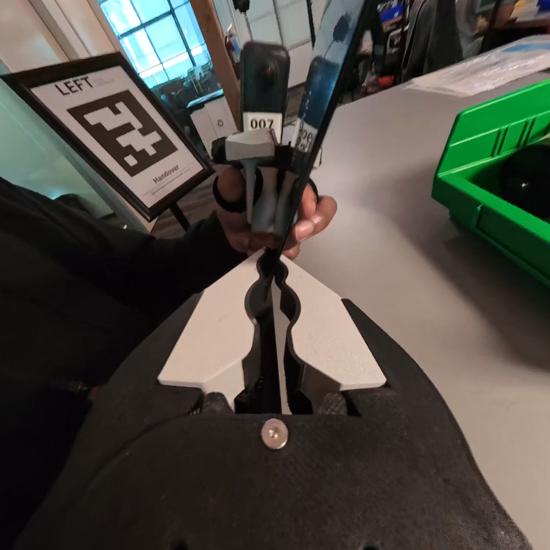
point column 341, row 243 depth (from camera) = 28.6 centimeters
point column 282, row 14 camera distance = 447.4 centimeters
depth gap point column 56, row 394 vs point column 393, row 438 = 16.7 centimeters
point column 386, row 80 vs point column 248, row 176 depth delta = 272.6 centimeters
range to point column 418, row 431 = 5.6 centimeters
